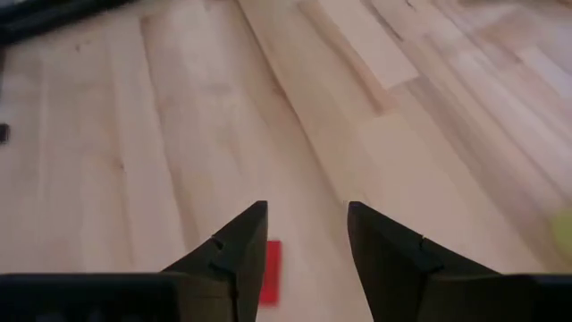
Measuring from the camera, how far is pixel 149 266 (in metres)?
0.243

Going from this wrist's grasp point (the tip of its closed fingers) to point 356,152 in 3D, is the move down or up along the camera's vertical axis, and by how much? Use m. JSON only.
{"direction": "up", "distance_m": 0.028}

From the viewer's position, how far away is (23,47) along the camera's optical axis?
40.8cm

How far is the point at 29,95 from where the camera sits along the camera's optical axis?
1.187ft

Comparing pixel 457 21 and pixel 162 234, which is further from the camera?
pixel 457 21

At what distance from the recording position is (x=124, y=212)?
10.61 inches

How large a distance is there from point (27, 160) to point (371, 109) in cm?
37.1

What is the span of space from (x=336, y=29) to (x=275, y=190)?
20.9cm

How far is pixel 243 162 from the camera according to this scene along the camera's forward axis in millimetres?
277

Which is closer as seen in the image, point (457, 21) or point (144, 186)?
point (144, 186)

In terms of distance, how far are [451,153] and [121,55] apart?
39.7cm

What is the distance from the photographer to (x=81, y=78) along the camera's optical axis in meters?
0.362

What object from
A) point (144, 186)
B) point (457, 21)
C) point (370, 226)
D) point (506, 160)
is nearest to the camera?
point (370, 226)

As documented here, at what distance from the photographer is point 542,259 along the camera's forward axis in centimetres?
20.8

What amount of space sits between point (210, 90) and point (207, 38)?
0.283 feet

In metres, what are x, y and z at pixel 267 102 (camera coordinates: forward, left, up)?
(0.305, 0.018, 0.063)

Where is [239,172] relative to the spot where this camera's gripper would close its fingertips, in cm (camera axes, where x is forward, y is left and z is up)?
(16.3, 5.3, 1.0)

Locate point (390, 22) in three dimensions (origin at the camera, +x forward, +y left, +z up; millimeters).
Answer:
(333, -122, 162)

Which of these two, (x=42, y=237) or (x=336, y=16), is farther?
(x=336, y=16)

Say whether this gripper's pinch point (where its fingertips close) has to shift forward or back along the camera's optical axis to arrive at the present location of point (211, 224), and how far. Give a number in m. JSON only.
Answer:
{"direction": "forward", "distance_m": 0.144}

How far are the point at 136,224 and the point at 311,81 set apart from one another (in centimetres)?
22.2

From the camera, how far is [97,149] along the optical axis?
0.307 meters

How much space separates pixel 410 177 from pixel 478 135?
0.076m

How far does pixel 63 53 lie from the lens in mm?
391

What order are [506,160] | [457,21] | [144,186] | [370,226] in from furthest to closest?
[457,21] > [144,186] > [506,160] > [370,226]

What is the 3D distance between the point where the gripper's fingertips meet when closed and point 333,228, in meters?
0.137

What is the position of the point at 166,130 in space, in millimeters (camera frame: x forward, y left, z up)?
(307, 125, 35)
